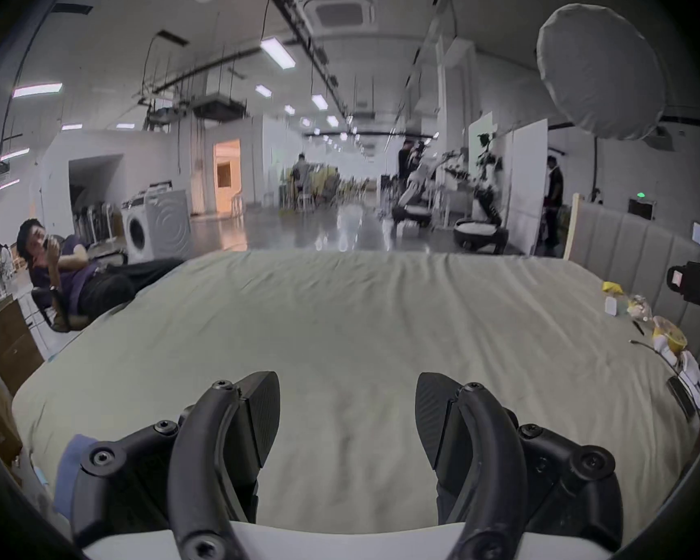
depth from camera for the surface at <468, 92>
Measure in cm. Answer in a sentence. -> Along the camera's viewing axis, the surface at <468, 92> is 414 cm out.
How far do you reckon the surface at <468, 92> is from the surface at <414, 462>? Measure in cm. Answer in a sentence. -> A straight line from the surface at <468, 92> to the surface at <414, 462> would be 706 cm long.
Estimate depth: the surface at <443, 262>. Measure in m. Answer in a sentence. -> From the viewpoint of this photo, the surface at <443, 262> is 0.92 m away.
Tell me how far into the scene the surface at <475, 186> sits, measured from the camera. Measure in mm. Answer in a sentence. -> The surface at <475, 186> sits 2477 mm from the camera.
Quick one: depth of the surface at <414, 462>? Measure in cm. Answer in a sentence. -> The distance from the camera to the surface at <414, 462> is 23 cm.
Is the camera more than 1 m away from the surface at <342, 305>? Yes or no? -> no
